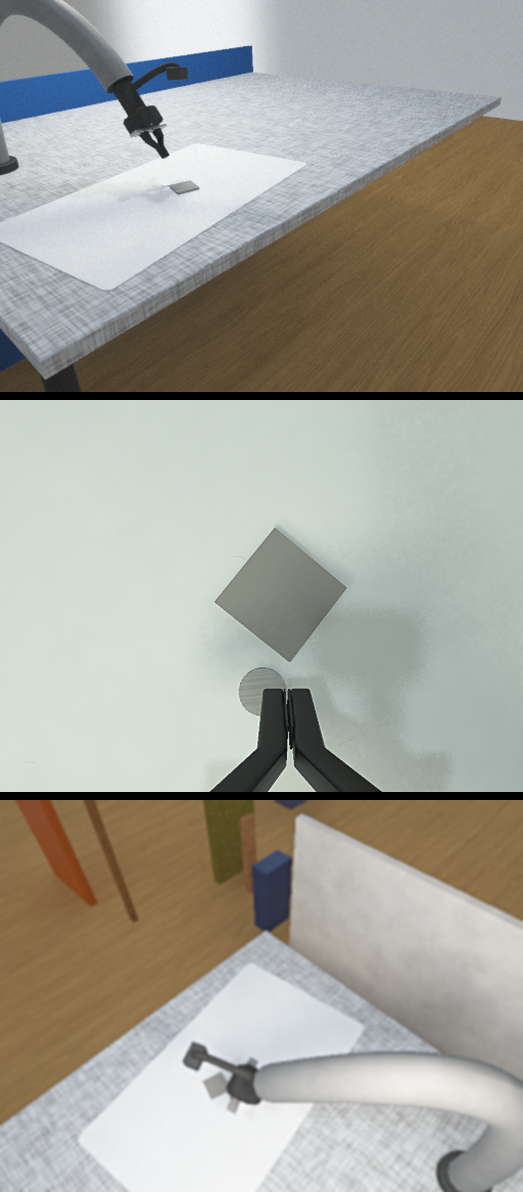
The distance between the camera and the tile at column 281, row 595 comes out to two hundred one millimetres.
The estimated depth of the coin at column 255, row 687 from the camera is two hundred millimetres.
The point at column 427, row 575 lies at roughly two hundred eighteen millimetres from the camera.
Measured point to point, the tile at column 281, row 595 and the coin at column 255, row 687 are forty-five millimetres apart.
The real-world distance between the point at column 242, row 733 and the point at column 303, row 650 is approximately forty-nine millimetres.
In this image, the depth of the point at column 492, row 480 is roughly two hundred twenty-six millimetres.
